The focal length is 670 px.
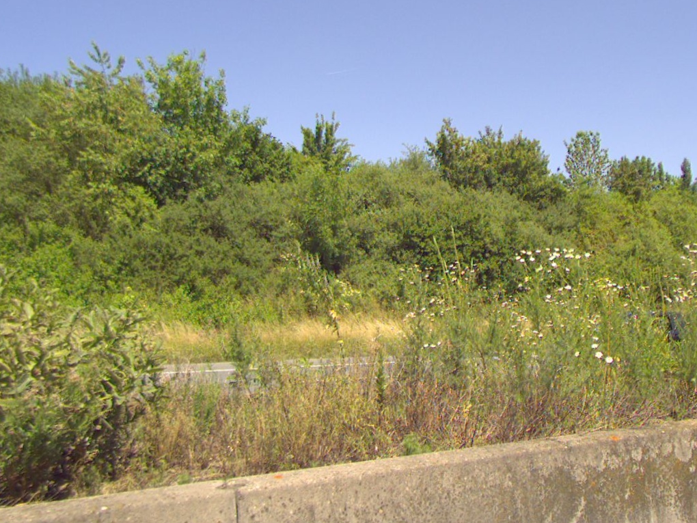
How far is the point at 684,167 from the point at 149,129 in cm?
3718

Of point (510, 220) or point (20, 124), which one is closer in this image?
point (20, 124)

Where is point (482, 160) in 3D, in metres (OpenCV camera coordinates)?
(7.04, -5.12, 35.19)

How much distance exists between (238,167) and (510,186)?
581 inches

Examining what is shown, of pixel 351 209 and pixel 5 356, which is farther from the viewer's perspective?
pixel 351 209

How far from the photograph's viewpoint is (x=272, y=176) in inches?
1397

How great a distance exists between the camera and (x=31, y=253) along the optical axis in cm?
2194

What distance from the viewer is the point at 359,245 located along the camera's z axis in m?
29.7

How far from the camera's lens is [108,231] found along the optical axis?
79.3 ft

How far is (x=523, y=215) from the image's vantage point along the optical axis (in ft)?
115

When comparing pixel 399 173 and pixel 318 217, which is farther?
pixel 399 173

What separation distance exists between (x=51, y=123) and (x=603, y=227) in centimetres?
2716

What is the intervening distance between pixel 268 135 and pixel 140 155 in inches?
516

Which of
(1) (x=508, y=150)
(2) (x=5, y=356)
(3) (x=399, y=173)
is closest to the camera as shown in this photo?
(2) (x=5, y=356)

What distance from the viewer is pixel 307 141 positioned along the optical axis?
40241mm

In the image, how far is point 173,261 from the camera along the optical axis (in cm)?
2463

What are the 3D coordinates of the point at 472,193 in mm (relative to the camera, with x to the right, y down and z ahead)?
(6210, -3222, 33352)

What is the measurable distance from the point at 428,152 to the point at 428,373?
33.7m

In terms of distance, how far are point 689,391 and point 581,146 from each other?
5504cm

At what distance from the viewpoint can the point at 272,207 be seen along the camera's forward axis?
94.9 ft

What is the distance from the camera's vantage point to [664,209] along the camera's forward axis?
40.6m

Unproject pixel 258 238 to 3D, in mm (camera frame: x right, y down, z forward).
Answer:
(-3615, -855, 27393)

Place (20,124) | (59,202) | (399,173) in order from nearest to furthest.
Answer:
(59,202) < (20,124) < (399,173)
